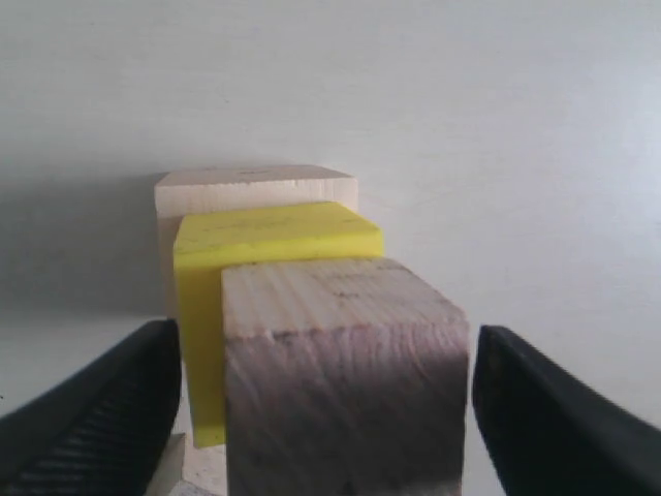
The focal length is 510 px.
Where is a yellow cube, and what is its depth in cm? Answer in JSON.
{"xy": [306, 231], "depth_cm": 15.5}
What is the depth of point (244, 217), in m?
0.180
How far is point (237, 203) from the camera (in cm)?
19.6
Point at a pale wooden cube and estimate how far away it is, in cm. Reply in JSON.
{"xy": [187, 191], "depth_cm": 19.3}
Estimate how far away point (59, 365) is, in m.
0.272
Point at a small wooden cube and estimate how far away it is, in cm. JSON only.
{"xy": [347, 350], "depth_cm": 10.2}
